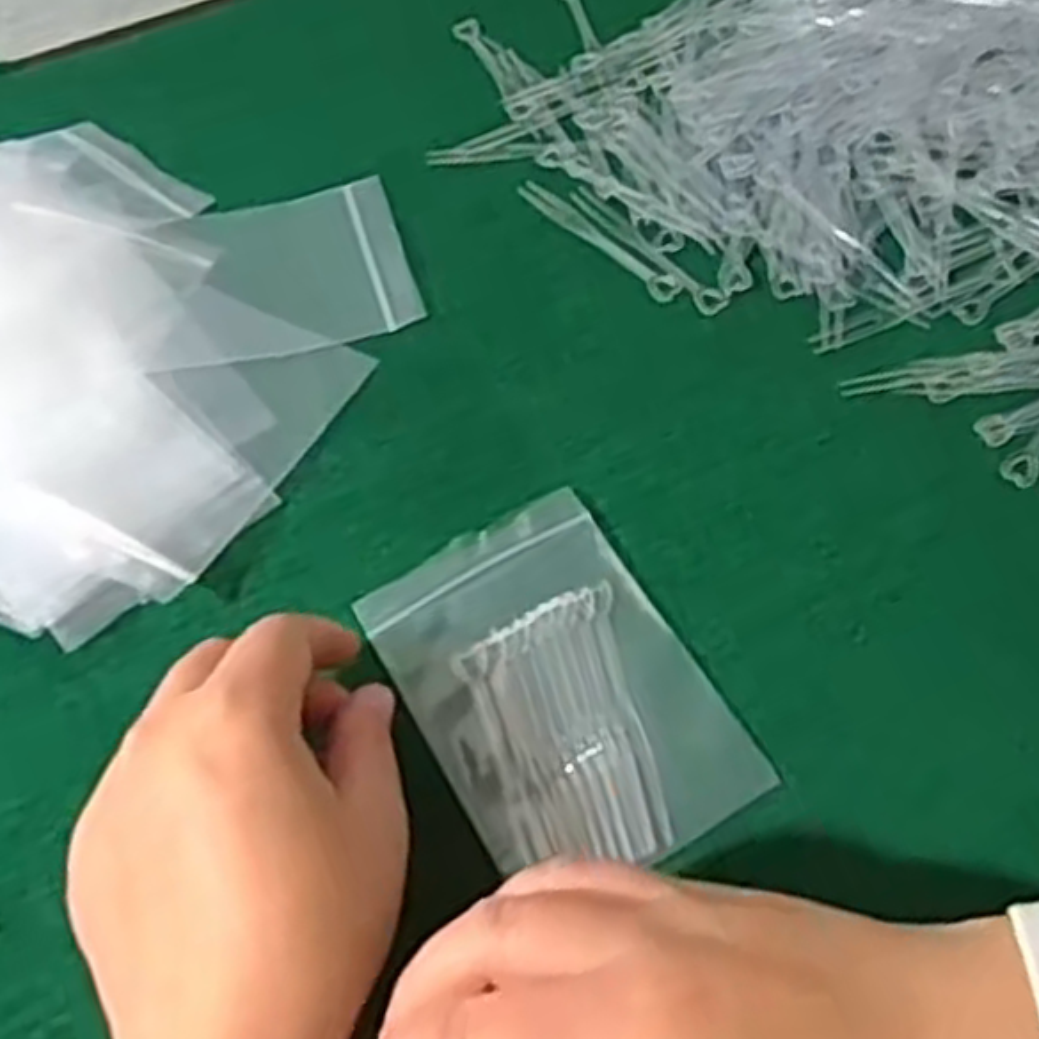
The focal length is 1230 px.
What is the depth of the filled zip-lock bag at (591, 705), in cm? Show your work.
Edge pixels: (468, 535), (664, 862)
Physical size ≈ 11.7 cm
Apparent size = √((664 - 468)² + (862 - 535)²) = 381 px
Distance = focal length · physical size / apparent size = 1230 · 11.7 / 381 = 37.8 cm
